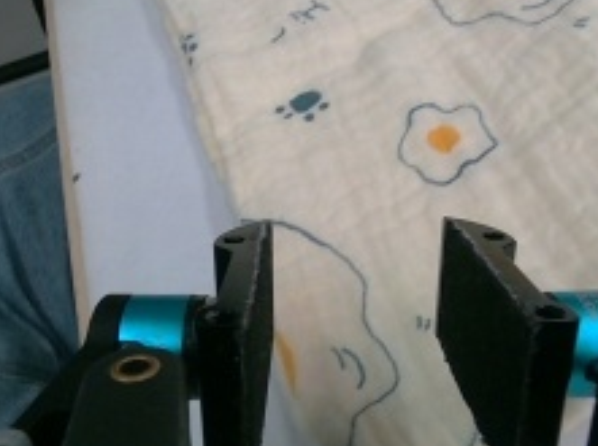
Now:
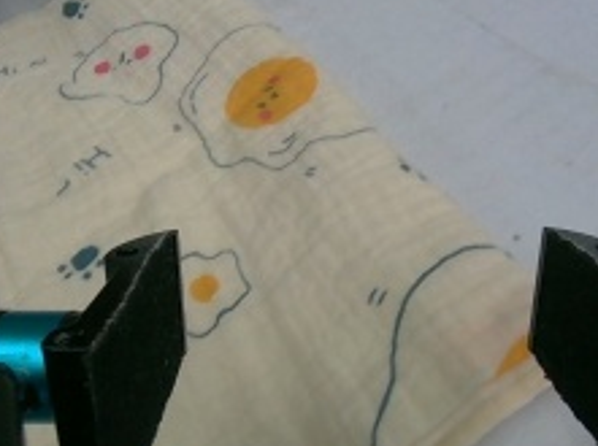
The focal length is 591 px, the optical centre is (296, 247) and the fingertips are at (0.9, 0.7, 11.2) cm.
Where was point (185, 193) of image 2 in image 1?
[416, 47]
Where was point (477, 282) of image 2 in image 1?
out of view
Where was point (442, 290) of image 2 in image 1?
out of view
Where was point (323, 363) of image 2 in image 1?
[597, 218]
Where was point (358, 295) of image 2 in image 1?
out of view
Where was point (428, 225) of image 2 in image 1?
out of view
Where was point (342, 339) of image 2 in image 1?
out of view
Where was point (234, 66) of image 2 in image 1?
out of view
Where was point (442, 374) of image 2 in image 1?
out of view
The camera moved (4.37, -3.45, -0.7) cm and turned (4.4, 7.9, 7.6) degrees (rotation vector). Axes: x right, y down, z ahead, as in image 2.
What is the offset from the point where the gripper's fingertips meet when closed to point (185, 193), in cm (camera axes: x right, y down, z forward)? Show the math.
In image 1: (416, 47)
Lens distortion: small
With the camera's turn undone = (416, 47) rotated by (-4.4, -7.9, -7.6) degrees = (308, 91)
Parallax in x = 308 - 185 = 123 px
Pixels from centre = 308 - 296 = 12 px
Depth = (focal length * move right - pixels from centre * move ahead) / parallax = (591 * 4.37 - 12 * (-0.7)) / 123 = (2582.67 - (-8.4)) / 123 = 2591.07 / 123 = 21.1 cm
Right of the camera = (x - centre x) * depth / focal length = (185 - 296) * 21.1 / 591 = -4.0 cm
Down from the camera = (y - centre y) * depth / focal length = (193 - 247) * 21.1 / 591 = -1.9 cm
From the fingertips = (right, down, depth) - fingertips = (-4.0, -1.9, 21.1) - (0.9, 0.7, 11.2) = (-4.9, -2.6, 9.9) cm
Between the fingers? no
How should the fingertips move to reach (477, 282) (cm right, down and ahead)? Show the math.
In image 1: out of view, so can't triangulate
Depth: about 14.6 cm
Right of the camera = (x - centre x) * depth / focal length = (477 - 296) * 14.6 / 591 = 4.5 cm
Down from the camera = (y - centre y) * depth / focal length = (282 - 247) * 14.6 / 591 = 0.9 cm
From the fingertips = (right, down, depth) - fingertips = (4.5, 0.9, 14.6) - (0.9, 0.7, 11.2) = (3.6, 0.2, 3.4) cm
Between the fingers? no
